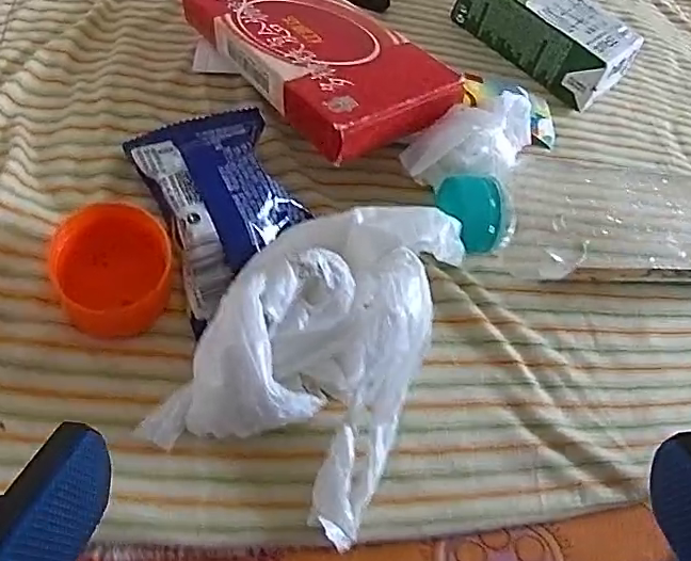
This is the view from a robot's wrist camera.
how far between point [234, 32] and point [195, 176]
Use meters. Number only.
0.078

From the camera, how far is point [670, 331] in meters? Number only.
0.299

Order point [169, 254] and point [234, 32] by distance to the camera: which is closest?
point [169, 254]

